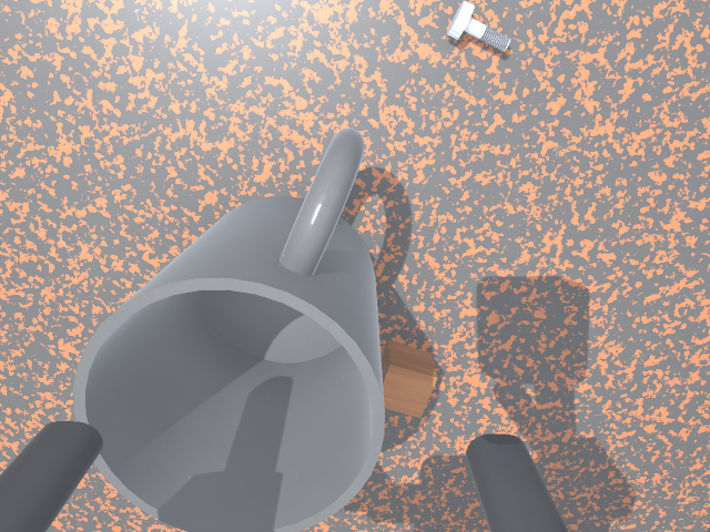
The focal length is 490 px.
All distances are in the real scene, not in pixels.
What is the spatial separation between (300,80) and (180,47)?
0.152ft

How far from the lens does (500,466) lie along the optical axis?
9.6 cm

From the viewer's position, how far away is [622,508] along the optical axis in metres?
0.26

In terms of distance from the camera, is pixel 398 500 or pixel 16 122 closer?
pixel 16 122

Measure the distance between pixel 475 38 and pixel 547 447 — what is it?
0.19 meters

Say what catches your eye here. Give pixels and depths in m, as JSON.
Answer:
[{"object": "bolt", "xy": [475, 28], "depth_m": 0.174}, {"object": "mug", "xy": [246, 368], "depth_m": 0.213}, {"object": "block", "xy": [407, 378], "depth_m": 0.207}]

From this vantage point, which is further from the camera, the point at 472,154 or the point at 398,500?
the point at 398,500

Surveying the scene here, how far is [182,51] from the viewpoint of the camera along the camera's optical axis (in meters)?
0.19

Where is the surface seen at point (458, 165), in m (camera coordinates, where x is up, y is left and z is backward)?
(0.041, -0.042, -0.198)

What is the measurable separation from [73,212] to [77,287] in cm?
3.5

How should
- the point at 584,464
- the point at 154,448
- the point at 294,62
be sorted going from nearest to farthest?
1. the point at 154,448
2. the point at 294,62
3. the point at 584,464

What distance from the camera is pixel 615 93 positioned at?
0.618 ft

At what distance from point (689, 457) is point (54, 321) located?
311 millimetres

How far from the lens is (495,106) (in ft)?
0.63

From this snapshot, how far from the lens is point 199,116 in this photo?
19.3 cm

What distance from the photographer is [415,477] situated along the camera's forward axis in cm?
25.0

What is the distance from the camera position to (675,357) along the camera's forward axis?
0.740 ft

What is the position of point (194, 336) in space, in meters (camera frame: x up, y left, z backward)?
(-0.029, 0.065, -0.200)
